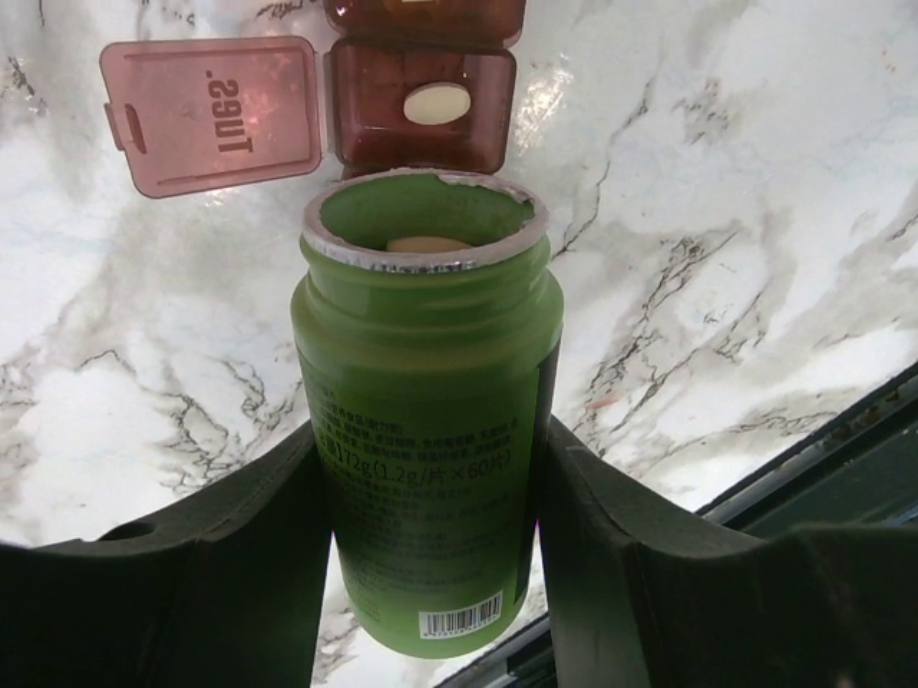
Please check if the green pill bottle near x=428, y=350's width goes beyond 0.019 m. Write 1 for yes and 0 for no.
1

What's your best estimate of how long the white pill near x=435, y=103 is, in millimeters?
around 16 mm

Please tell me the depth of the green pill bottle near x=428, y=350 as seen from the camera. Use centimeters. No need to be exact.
That's 9 cm.

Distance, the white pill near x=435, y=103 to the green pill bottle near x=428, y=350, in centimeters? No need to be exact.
7 cm

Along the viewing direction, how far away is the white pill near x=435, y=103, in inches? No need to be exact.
It's roughly 5 in from the lens.

